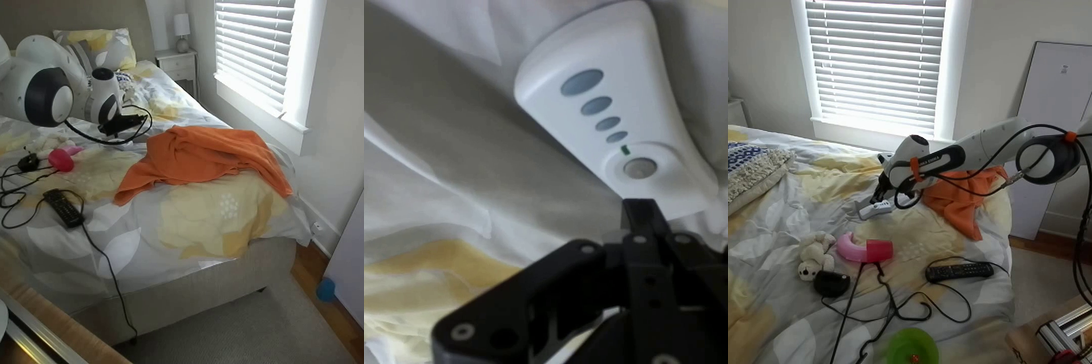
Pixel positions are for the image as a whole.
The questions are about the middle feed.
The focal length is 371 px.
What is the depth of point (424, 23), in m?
0.144
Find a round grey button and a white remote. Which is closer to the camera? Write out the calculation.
Round grey button: at (640, 169), depth ~ 17.3 cm
White remote: at (643, 101), depth ~ 14.5 cm
Comparison: 14.5 < 17.3
Closer to the camera: white remote
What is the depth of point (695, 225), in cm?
24.4
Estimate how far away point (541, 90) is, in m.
0.143
